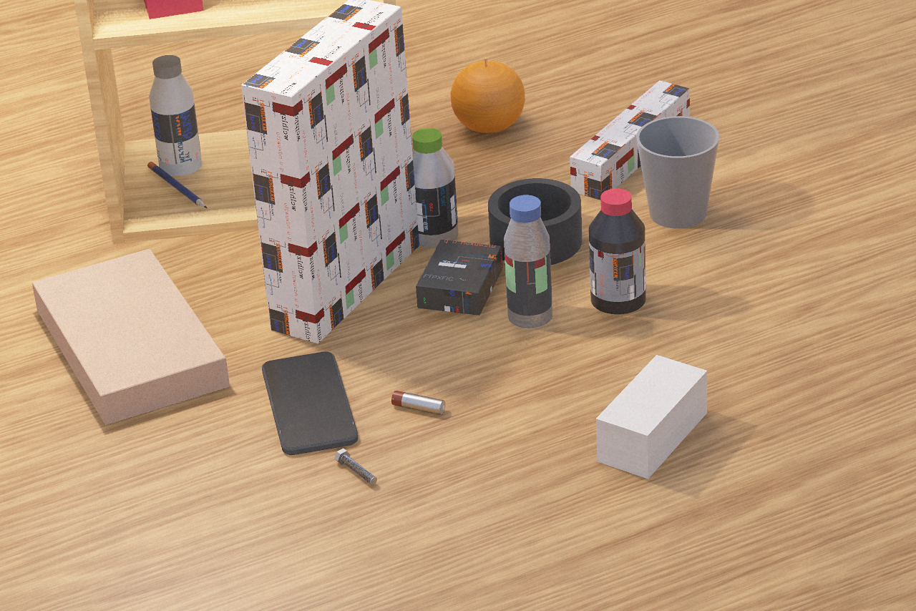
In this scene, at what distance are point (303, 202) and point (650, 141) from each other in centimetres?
42.6

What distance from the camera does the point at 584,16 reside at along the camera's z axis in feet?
9.559

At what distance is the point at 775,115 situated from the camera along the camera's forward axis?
2690mm

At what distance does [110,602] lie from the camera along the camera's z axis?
2063mm

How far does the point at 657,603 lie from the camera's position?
202.3 centimetres

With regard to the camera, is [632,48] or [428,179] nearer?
[428,179]

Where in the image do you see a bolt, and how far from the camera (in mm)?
[354,466], 2187 mm

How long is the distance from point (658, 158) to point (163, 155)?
55.0cm

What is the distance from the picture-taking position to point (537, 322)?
2.367m

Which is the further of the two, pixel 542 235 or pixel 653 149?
pixel 653 149

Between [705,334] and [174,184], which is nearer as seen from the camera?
[705,334]

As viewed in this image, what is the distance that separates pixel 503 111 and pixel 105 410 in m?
0.625

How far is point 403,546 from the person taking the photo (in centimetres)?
210.3

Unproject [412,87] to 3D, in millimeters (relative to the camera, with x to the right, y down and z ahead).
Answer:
(-53, -253, 2789)

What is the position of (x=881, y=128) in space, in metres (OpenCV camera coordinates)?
(0.467, -0.195, 2.653)

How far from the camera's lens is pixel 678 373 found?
2210 millimetres

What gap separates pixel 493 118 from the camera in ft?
8.698

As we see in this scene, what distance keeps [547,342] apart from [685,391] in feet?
0.674
